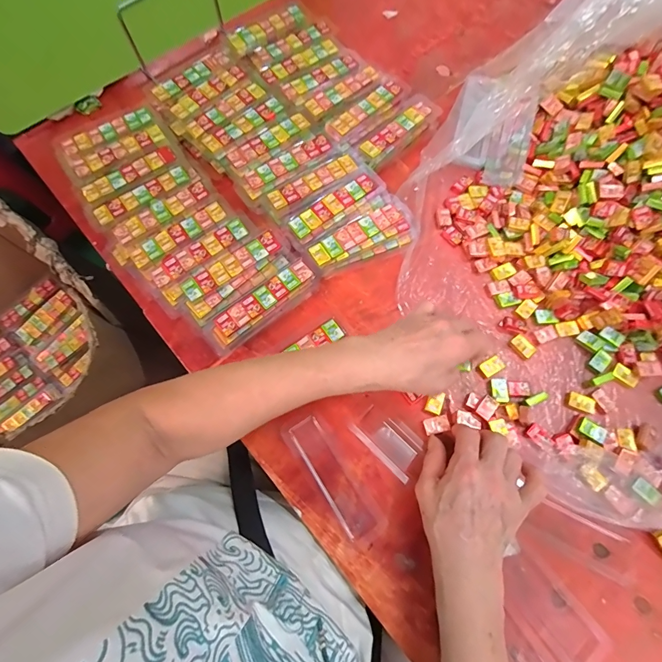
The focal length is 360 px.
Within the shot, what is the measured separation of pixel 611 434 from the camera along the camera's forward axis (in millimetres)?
375

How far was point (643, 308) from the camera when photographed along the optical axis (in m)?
0.398

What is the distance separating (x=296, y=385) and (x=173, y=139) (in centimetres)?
41.0

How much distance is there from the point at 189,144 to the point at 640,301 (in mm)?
603

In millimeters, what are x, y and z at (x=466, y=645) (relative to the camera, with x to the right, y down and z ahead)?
(102, 237, 272)

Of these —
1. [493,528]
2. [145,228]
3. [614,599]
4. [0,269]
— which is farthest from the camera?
[0,269]

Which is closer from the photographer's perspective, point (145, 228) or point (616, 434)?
point (616, 434)

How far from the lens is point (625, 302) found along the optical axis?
39.9 cm

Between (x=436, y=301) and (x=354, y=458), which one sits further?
(x=436, y=301)

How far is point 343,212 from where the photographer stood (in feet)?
1.452

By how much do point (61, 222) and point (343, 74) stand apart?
3.887ft

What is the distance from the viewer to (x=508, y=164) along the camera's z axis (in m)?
0.492

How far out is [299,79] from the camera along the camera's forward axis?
51.0cm

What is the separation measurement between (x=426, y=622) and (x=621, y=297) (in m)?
0.392

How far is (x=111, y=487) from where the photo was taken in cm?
24.4

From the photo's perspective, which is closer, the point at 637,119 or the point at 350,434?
the point at 350,434

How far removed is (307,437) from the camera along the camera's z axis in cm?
38.4

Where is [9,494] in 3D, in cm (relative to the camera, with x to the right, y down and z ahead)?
(-17.3, 8.8, 19.4)

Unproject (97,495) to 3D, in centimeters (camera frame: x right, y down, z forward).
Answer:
(-15.4, 10.8, 23.6)

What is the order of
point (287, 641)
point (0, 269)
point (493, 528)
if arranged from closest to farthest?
point (287, 641) < point (493, 528) < point (0, 269)

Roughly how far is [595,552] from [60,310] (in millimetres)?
952

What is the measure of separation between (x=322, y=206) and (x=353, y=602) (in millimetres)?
425

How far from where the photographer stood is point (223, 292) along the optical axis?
41.2cm
